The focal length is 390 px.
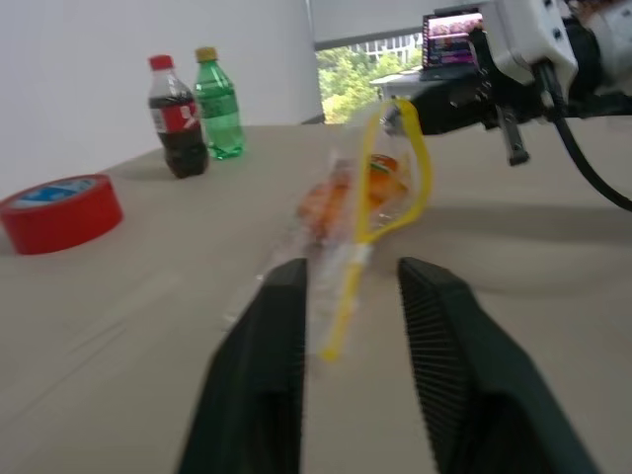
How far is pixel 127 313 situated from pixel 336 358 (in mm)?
161

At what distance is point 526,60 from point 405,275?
19.5 centimetres

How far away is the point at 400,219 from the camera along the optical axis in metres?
0.307

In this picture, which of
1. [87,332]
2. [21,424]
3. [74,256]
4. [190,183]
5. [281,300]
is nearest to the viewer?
[281,300]

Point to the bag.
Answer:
(364, 198)

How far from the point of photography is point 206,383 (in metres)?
0.070

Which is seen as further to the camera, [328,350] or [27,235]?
[27,235]

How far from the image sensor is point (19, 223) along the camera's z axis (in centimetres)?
37.6

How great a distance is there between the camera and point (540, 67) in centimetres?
22.2

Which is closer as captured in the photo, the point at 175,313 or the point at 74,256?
the point at 175,313

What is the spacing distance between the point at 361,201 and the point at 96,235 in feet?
0.988

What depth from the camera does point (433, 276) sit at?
0.275 ft

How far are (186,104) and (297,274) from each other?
1.602 feet

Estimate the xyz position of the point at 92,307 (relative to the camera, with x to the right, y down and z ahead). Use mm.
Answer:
(-166, 51, 286)

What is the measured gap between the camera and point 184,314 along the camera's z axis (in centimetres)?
26.2

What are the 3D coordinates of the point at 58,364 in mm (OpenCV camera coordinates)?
(-157, 77, 235)

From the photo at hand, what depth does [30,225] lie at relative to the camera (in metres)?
0.376

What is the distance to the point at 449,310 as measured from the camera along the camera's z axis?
0.071m
